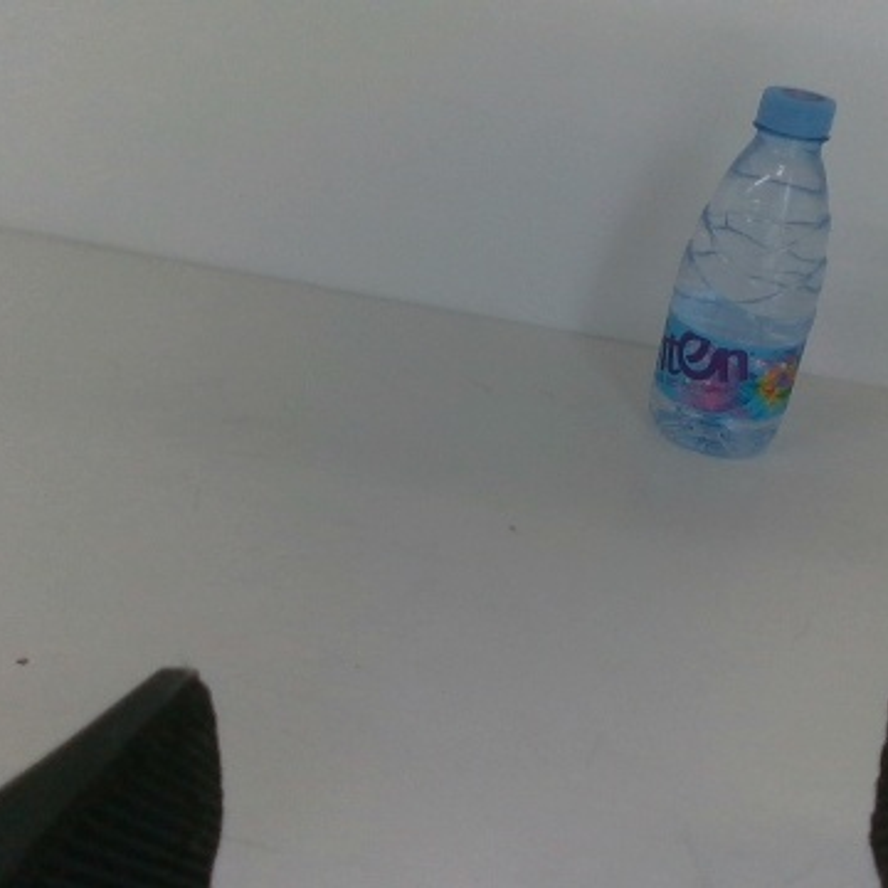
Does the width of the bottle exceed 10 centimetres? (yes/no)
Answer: No.
